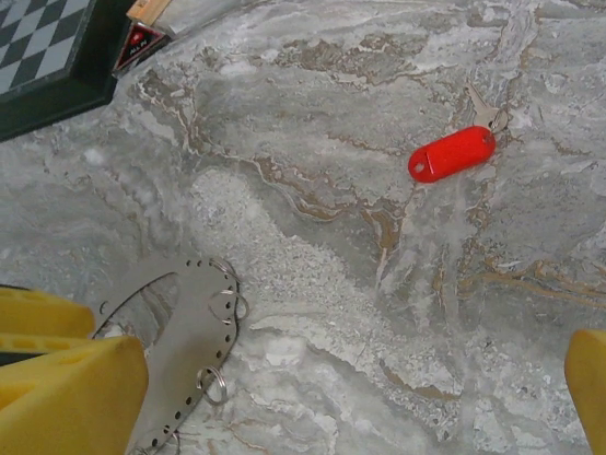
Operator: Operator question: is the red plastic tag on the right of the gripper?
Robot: Yes.
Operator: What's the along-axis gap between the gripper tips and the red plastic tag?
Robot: 14.7 centimeters.
